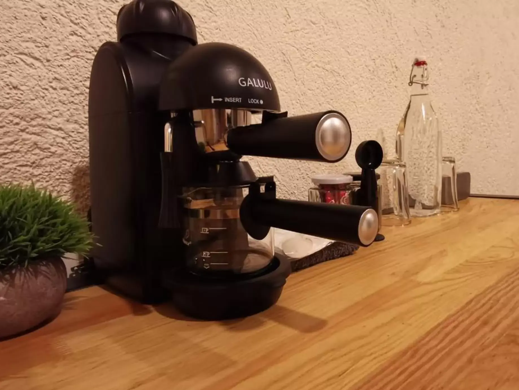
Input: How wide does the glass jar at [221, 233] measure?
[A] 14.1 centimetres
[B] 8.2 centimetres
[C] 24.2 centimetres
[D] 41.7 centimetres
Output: B
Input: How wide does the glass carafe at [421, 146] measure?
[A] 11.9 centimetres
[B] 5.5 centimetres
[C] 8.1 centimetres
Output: C
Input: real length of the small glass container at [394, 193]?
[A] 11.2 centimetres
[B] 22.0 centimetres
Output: A
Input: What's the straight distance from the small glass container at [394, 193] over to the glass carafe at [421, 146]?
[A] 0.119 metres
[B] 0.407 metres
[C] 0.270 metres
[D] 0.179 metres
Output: A
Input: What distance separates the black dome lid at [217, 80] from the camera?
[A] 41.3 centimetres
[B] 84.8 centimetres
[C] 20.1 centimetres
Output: A
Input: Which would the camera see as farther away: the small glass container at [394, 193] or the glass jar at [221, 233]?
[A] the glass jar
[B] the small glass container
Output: B
